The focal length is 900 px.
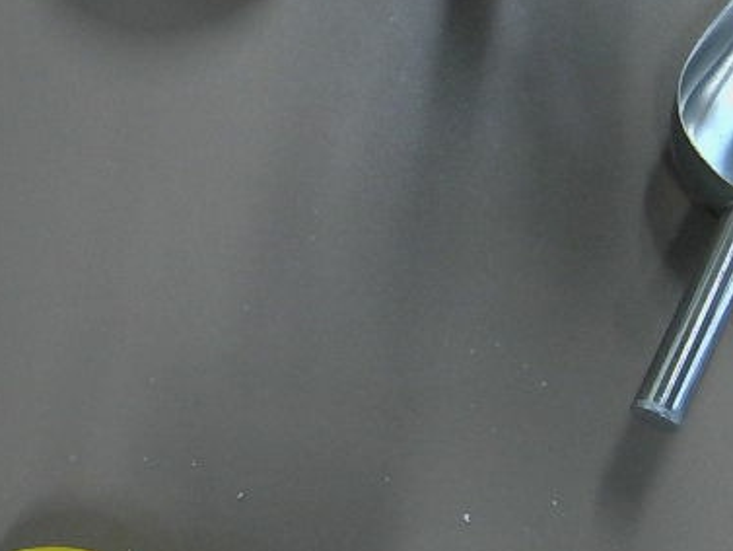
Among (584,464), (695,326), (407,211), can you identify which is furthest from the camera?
(407,211)

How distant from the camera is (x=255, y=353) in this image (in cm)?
39.8

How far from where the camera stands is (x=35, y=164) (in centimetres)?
42.1

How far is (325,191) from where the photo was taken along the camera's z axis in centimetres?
41.4

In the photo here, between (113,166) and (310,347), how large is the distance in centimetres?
12.8

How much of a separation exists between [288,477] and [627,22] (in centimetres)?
25.9

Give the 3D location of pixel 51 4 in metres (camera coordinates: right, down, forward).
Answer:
(-0.156, -0.134, 0.440)

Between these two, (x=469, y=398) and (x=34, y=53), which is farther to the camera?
(x=34, y=53)

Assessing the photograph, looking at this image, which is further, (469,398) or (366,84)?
(366,84)

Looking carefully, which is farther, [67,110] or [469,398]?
[67,110]

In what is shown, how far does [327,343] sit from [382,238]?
54 mm

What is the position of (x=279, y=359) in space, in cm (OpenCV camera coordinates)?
(-3.9, 3.7, 39.7)

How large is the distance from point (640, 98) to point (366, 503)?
0.720ft

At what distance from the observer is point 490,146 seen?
41.7cm

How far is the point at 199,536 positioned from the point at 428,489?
0.10 metres

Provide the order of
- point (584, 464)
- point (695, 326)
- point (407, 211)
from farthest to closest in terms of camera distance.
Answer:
point (407, 211) → point (584, 464) → point (695, 326)

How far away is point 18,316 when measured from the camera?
1.328ft

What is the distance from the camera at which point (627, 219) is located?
40.8cm

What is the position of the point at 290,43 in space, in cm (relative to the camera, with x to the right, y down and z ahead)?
(-3.6, -11.1, 43.1)

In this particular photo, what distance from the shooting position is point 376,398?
0.39 meters

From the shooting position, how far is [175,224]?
1.353ft

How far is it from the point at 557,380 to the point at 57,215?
24.0 centimetres

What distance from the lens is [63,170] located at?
420 millimetres
